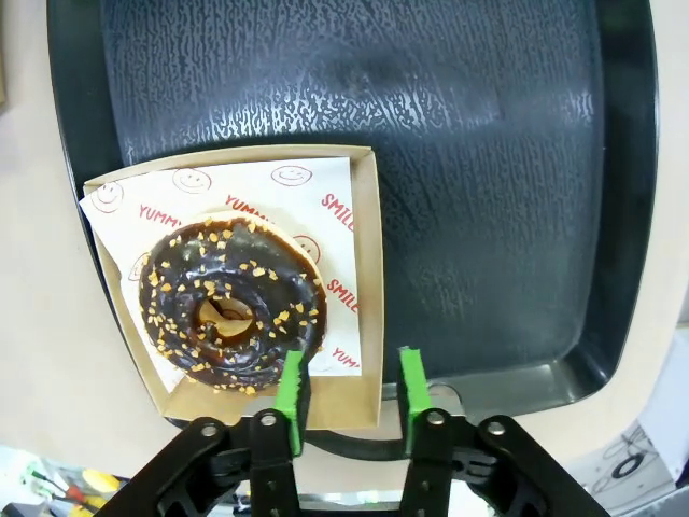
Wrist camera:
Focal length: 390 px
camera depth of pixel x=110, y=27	14.5 centimetres
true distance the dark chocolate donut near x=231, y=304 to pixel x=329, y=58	11.9 centimetres
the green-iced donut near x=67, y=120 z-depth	No green-iced donut in view
